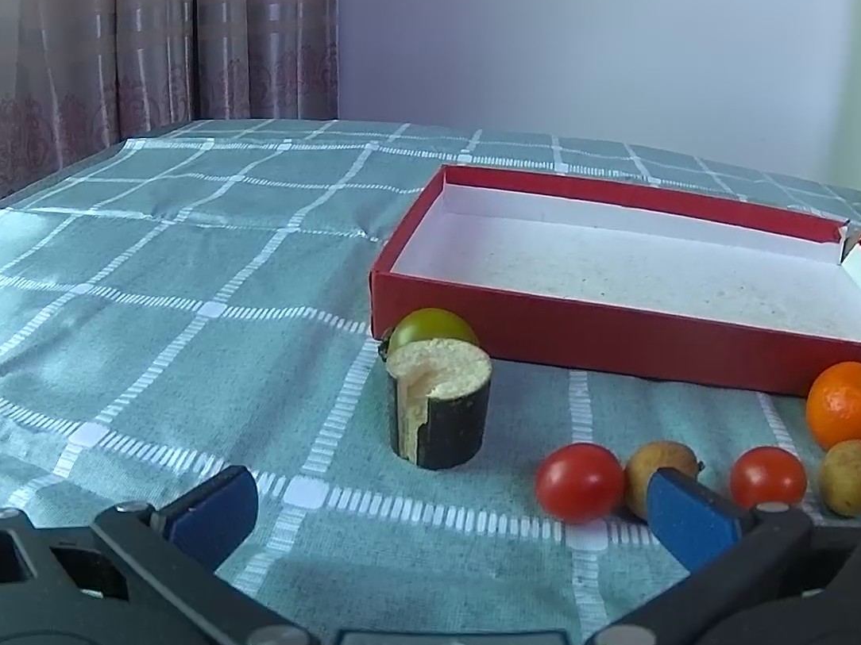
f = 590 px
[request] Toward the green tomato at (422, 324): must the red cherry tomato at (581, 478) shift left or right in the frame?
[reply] left
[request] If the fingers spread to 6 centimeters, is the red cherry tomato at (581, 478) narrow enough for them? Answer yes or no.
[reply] yes
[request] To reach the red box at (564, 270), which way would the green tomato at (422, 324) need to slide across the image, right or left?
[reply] right
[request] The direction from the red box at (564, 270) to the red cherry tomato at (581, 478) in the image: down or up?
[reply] down
